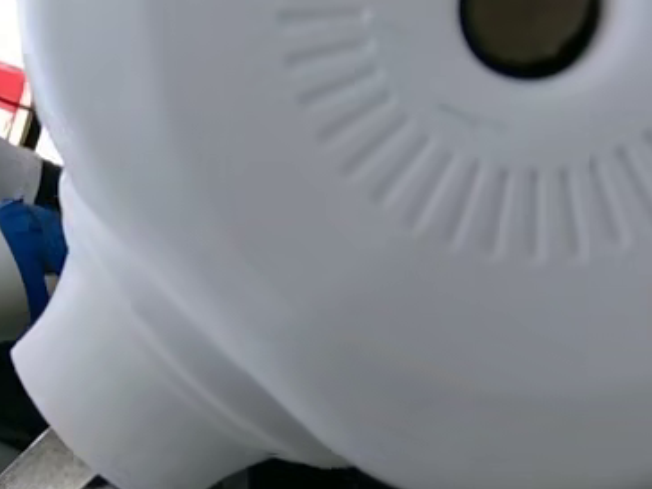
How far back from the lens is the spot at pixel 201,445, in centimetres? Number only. 6.3
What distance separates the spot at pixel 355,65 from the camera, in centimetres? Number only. 5.7
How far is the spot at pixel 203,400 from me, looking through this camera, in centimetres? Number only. 6.1
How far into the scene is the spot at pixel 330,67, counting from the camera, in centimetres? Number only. 5.6
